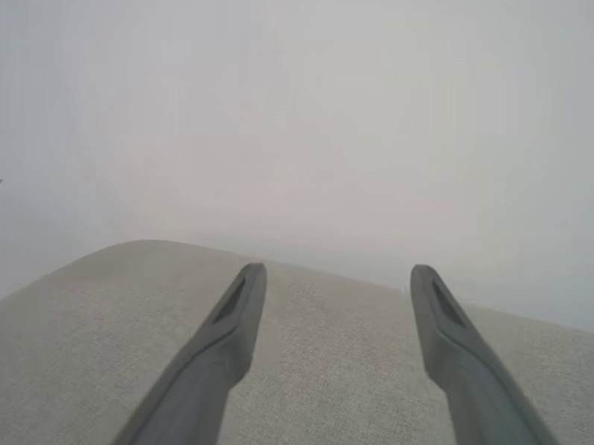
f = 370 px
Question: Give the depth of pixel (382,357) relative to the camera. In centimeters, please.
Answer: 31.5 cm.

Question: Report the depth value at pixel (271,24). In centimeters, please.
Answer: 52.1 cm.

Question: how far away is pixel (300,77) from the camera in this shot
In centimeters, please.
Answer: 53.1 cm.

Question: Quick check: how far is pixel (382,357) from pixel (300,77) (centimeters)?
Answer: 39.9 cm.

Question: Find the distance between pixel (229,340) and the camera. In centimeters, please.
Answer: 8.4 cm.

